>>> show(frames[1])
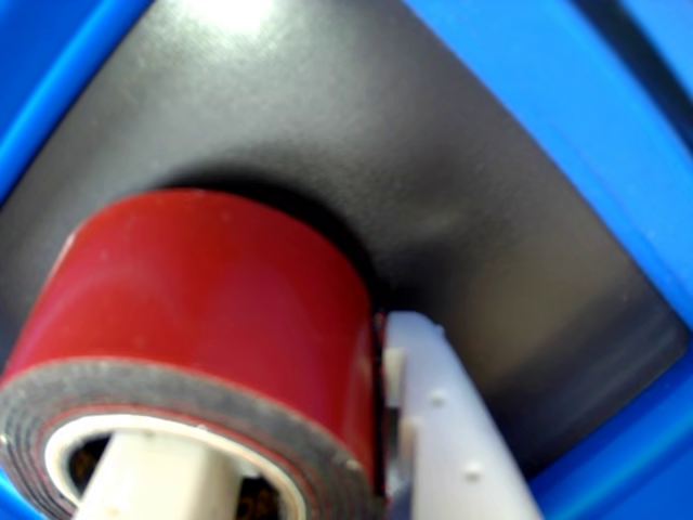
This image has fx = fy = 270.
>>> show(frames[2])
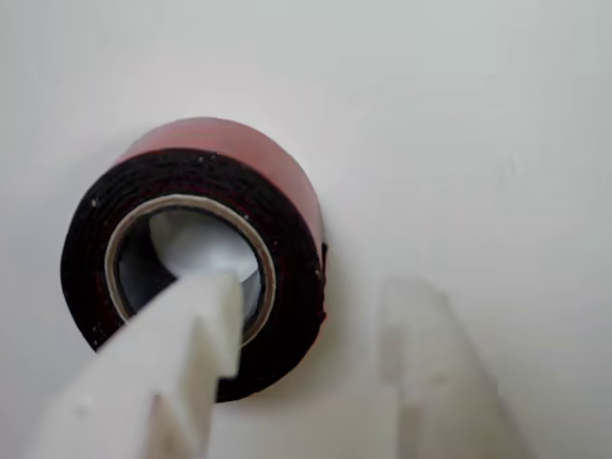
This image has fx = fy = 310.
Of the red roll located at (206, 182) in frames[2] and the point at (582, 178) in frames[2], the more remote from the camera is the point at (582, 178) in frames[2].
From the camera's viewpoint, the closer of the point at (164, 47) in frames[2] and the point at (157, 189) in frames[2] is the point at (157, 189) in frames[2].
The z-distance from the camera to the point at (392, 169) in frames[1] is 10cm.
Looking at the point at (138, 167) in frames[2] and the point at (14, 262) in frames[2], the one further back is the point at (14, 262) in frames[2].
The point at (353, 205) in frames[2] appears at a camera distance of 13cm.
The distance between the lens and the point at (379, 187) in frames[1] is 11cm.
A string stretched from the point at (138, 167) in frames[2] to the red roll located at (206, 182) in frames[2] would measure 2cm.
